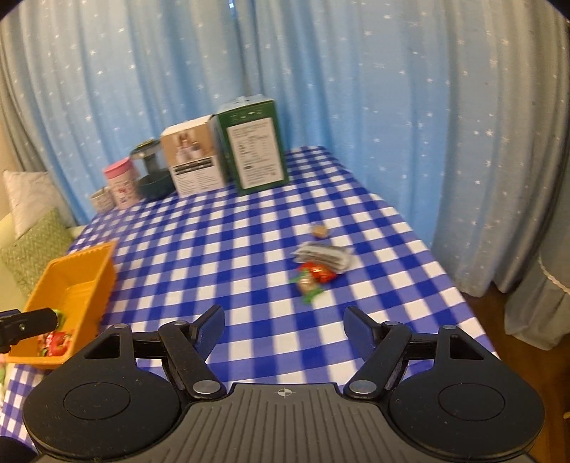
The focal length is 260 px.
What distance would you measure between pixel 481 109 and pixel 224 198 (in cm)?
89.3

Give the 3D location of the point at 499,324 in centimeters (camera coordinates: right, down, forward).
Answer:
(106.3, 38.3, 95.2)

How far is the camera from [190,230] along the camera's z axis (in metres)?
0.542

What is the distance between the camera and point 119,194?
70.4cm

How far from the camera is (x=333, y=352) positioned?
0.287m

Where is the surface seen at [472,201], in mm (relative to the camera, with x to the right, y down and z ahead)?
(747, -177, 851)

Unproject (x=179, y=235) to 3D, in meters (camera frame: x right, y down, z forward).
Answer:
(-0.219, -0.022, 0.533)

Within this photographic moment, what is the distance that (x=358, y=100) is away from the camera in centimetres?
76.0

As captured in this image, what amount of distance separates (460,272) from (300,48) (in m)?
1.164

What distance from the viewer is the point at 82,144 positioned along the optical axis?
972 millimetres

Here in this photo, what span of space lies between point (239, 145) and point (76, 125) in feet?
3.404

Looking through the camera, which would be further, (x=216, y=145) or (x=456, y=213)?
(x=456, y=213)

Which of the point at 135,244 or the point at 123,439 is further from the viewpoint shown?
the point at 135,244

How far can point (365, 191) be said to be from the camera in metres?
0.540

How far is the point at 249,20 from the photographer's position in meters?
0.610

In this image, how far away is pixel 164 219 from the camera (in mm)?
610

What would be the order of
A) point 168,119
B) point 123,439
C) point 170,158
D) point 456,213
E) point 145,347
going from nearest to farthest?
point 123,439
point 145,347
point 170,158
point 168,119
point 456,213

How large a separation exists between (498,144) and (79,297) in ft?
4.296

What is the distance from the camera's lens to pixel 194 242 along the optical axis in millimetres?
509

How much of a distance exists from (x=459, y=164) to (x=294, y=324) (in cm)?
89.1

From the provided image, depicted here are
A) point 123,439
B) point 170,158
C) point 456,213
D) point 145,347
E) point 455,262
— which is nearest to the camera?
point 123,439

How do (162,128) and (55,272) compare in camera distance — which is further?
(162,128)

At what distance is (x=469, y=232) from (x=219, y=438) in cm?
120.5
